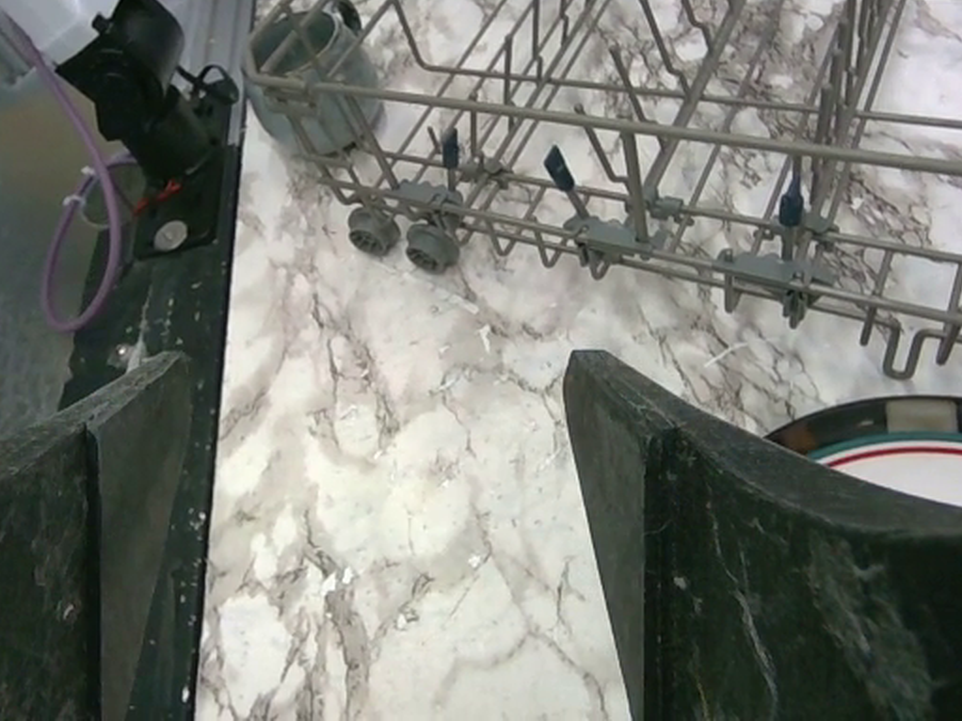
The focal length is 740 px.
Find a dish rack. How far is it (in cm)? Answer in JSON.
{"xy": [657, 100], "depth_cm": 50.9}
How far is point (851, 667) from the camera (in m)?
0.060
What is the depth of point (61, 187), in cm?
67.7
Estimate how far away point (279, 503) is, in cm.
41.9
